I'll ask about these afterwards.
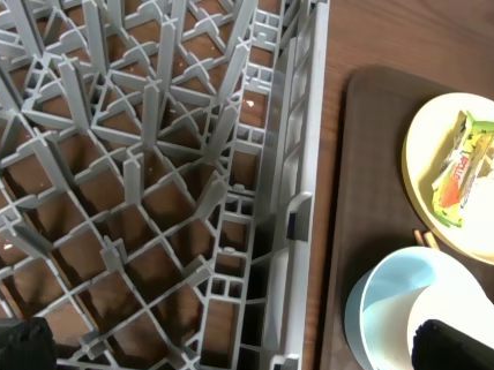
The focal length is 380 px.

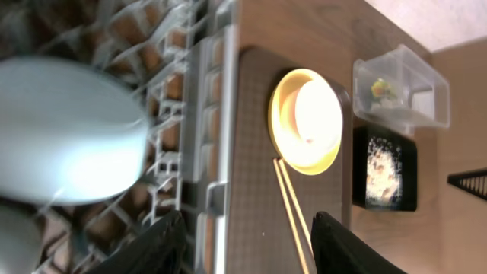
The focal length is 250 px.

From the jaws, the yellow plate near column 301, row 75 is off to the right as seen in the photo.
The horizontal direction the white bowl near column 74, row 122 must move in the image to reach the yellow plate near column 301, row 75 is right.
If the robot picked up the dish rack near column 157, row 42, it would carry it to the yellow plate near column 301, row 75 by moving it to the right in the frame.
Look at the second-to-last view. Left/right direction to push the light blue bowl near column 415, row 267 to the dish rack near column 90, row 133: left.
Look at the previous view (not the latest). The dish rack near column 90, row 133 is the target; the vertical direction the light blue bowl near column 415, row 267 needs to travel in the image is up.
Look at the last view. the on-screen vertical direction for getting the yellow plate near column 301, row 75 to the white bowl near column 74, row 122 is down
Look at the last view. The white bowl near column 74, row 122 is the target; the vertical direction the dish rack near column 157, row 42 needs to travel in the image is down.
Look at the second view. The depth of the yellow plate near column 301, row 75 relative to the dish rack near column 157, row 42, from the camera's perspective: farther.
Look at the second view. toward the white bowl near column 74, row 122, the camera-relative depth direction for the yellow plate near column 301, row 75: closer
